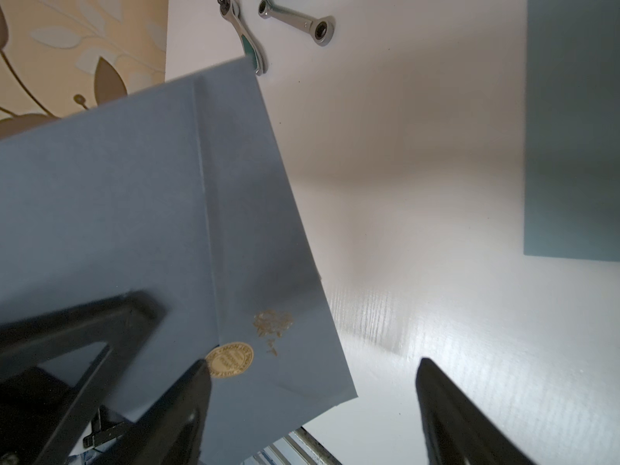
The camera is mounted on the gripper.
**Question:** Depth to the envelope at (93, 202), please. Answer in centimeters. Number only.
**Answer:** 8.5

**Question:** Depth to the spot at pixel (120, 120), please. Answer in centimeters. Number only.
**Answer:** 7.7

**Question:** Depth to the round gold seal at (229, 360), please. Answer in centimeters. Number only.
**Answer:** 13.8

